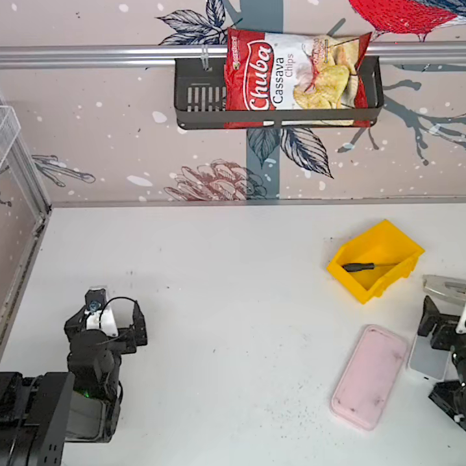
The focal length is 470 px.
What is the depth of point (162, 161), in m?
1.18
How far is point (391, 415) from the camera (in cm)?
88.2
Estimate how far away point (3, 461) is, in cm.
45.0
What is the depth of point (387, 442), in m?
0.86
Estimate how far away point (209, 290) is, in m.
1.06
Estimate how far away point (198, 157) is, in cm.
118.0
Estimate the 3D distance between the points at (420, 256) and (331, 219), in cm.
29.4
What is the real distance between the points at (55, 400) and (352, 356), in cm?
59.9
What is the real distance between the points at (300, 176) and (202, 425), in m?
0.66
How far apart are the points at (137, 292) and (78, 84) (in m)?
0.47
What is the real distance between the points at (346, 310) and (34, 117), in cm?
82.7
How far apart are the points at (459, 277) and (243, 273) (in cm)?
49.4
